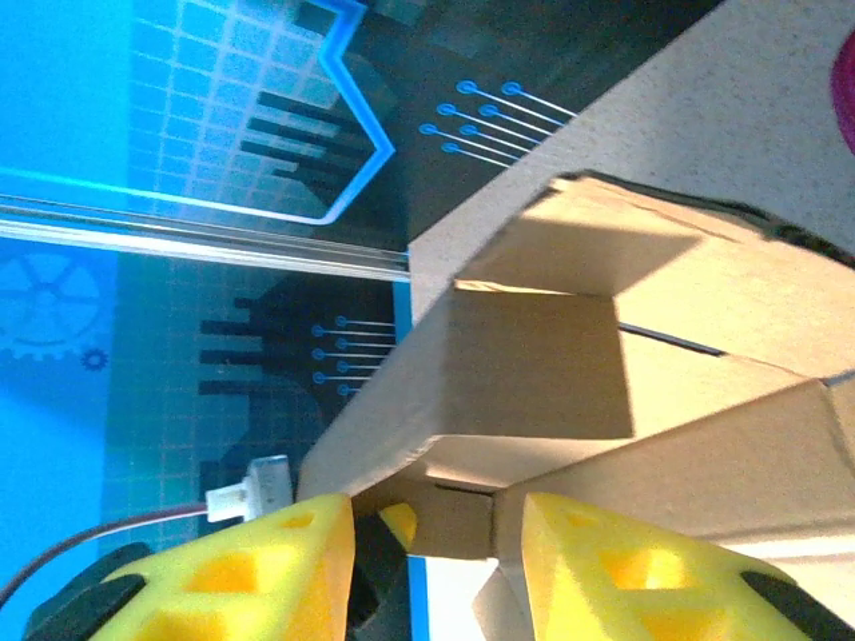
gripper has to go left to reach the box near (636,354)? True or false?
False

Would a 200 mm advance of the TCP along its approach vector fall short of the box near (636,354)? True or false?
False

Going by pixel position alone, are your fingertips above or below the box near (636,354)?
Below

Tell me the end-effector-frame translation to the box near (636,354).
Right by 73 mm, then down by 21 mm, then forward by 98 mm

